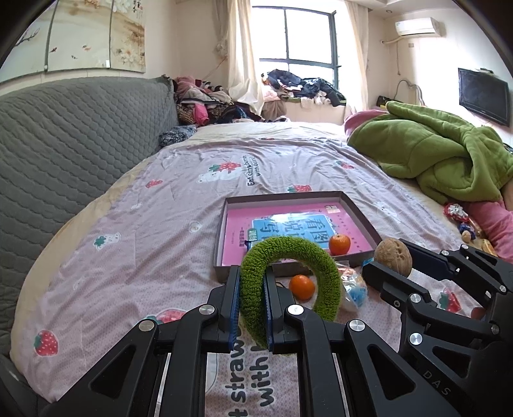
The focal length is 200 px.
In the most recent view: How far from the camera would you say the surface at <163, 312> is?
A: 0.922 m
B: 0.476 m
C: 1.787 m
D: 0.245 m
D
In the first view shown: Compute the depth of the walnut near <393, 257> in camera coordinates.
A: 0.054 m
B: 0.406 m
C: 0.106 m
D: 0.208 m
C
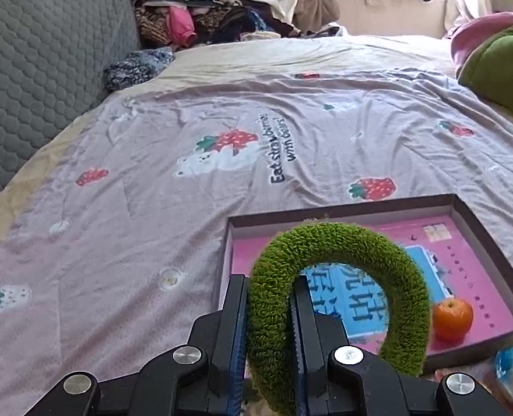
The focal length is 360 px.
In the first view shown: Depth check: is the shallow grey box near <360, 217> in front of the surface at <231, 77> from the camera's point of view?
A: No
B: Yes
B
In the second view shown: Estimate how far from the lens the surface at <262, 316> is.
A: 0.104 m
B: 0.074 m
A
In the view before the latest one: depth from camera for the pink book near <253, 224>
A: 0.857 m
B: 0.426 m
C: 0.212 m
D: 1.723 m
B
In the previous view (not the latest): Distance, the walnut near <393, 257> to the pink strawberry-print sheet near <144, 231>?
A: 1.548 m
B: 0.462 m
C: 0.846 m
B
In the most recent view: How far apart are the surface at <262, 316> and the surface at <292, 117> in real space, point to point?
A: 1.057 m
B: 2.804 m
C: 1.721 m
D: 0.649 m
D
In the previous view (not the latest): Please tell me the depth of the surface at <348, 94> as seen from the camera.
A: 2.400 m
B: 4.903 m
A
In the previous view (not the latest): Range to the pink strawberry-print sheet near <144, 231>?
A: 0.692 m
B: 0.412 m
B
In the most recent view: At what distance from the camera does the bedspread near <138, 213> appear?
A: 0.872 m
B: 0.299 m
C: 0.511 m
C
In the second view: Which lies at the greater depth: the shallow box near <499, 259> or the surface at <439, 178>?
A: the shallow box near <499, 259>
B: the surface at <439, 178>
B
